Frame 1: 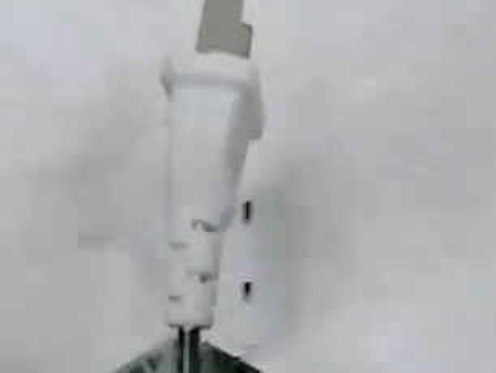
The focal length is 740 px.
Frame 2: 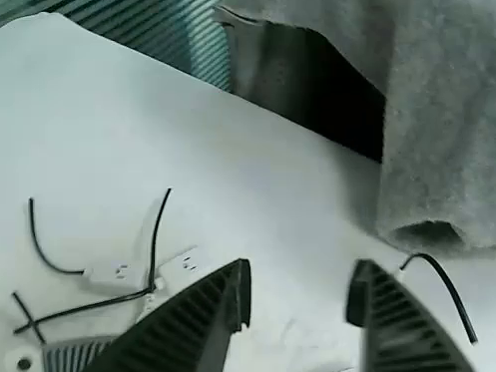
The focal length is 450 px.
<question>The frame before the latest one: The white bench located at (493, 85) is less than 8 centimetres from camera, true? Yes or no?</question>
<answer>no</answer>
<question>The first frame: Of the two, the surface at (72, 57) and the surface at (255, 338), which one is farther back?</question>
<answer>the surface at (255, 338)</answer>
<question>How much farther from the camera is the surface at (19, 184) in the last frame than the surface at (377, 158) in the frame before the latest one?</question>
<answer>37.8 centimetres</answer>
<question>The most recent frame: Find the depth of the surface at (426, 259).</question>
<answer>46.0 centimetres</answer>
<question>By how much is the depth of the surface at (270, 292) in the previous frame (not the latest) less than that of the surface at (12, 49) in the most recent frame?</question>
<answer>56.0 centimetres</answer>
